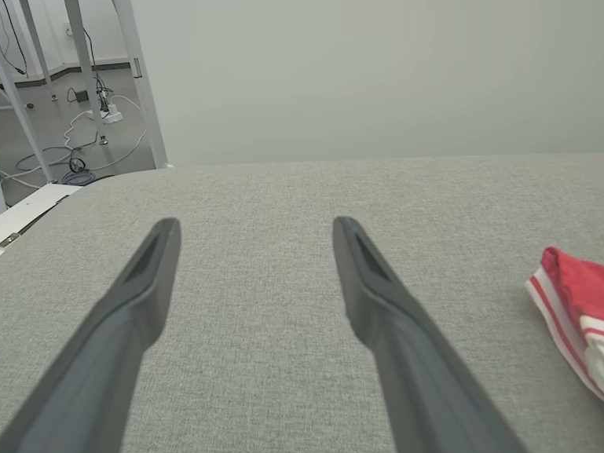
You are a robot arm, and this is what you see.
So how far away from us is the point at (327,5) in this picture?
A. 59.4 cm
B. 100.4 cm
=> A
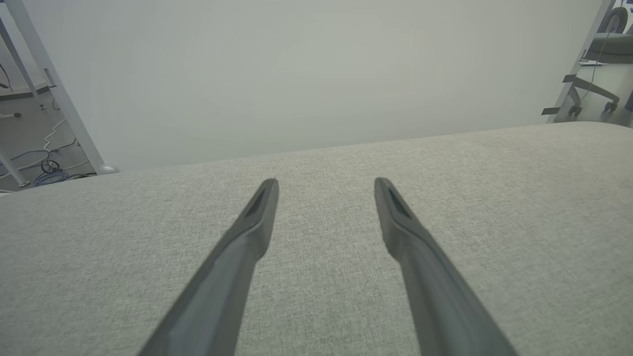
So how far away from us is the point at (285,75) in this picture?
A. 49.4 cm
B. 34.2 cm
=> A
